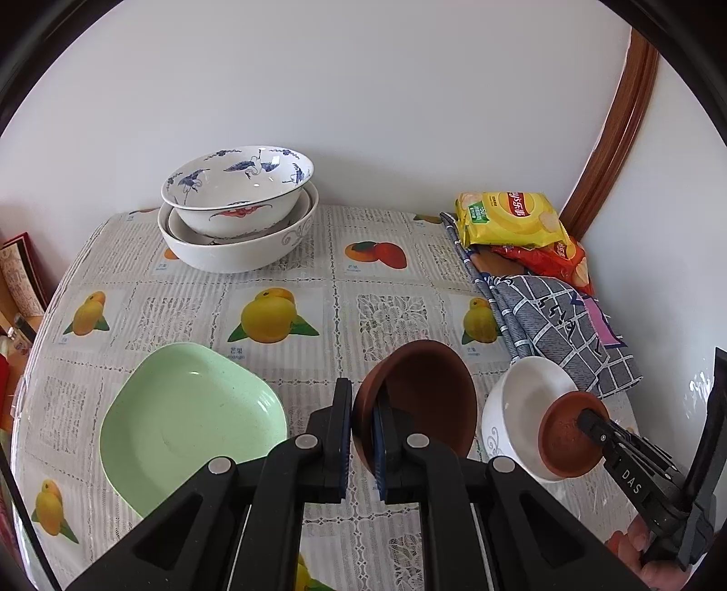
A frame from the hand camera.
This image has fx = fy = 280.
Prompt: In this photo, does the spot at column 534, row 313 lie less than 45 cm from the point the shot was taken from?
(1) Yes
(2) No
Response: 1

Prompt: Tell me how far it is between the spot at column 126, row 328 and the spot at column 454, row 355.
(1) 31.5 cm
(2) 18.7 cm
Response: 1

Prompt: Checking: how far is the spot at column 276, row 252 from my camera right now?
(1) 14.8 cm
(2) 27.8 cm
Response: 2

Prompt: Compare the depth of the spot at column 464, row 322 and the spot at column 419, row 182; which is closer to the camera?
(1) the spot at column 419, row 182
(2) the spot at column 464, row 322
Response: 2

Prompt: The spot at column 350, row 272 — depth?
(1) 9.9 cm
(2) 22.2 cm
(3) 33.2 cm
(4) 14.9 cm
Response: 3

